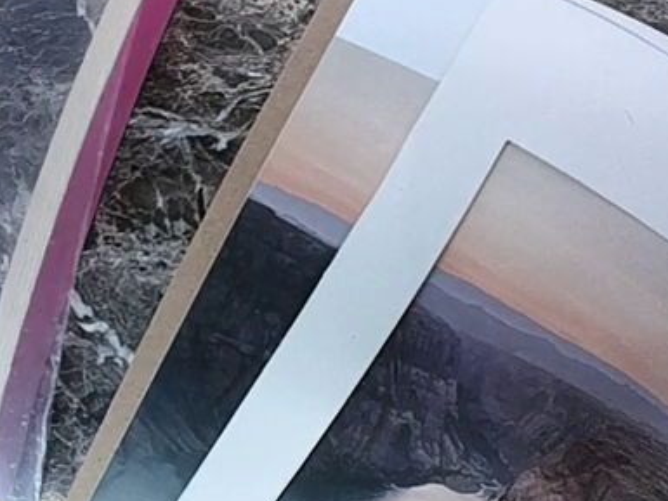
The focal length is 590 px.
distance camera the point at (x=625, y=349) 151 mm.
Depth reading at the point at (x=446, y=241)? 166 mm.
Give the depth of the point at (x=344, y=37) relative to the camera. 182 mm.
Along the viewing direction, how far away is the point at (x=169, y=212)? 193 mm.
